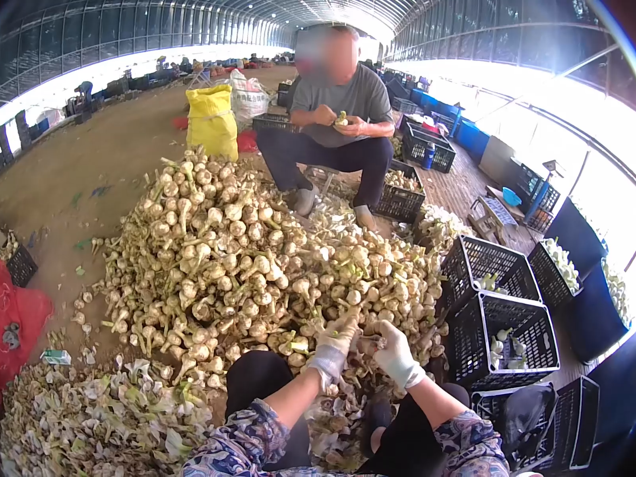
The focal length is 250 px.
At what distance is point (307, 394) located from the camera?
1.143ft

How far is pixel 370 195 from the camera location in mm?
1245

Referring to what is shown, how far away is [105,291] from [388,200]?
58.63 inches

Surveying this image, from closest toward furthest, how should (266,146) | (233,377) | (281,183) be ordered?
(233,377), (266,146), (281,183)

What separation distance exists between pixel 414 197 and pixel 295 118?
0.754 m

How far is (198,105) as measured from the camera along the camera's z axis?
1.163 m

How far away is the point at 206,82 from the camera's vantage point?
2.508 m

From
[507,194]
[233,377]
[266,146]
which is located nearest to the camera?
[233,377]

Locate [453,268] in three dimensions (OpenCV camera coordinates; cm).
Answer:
(56.3, 12.0, 90.1)

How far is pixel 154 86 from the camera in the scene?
403.9 cm

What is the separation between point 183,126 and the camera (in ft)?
6.854

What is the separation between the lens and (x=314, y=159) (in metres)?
1.275

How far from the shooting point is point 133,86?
3753mm

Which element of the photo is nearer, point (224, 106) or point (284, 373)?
point (284, 373)

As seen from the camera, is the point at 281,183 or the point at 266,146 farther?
the point at 281,183

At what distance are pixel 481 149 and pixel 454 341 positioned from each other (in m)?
2.832

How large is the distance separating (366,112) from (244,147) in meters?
1.098

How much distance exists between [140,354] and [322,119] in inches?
45.00

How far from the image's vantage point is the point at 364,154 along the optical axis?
115.7cm

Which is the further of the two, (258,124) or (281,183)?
(258,124)

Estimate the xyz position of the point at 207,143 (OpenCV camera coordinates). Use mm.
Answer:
(-675, -600, 1339)

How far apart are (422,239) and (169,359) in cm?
128.5

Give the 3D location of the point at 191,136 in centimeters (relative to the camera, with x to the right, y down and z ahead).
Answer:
(-78.6, -65.5, 131.3)
